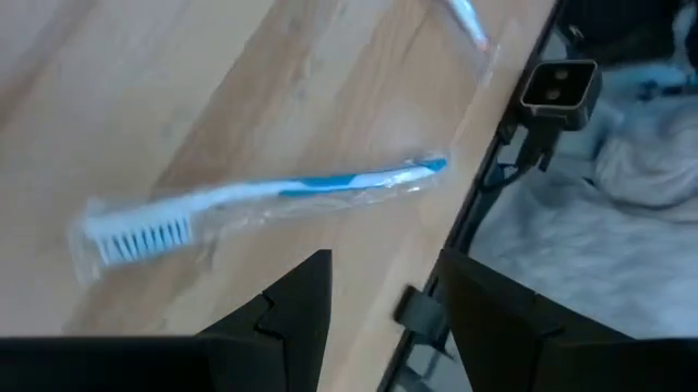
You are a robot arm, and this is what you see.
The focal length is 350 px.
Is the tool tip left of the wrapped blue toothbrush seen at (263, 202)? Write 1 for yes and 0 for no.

0

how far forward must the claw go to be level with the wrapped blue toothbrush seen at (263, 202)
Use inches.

1.9

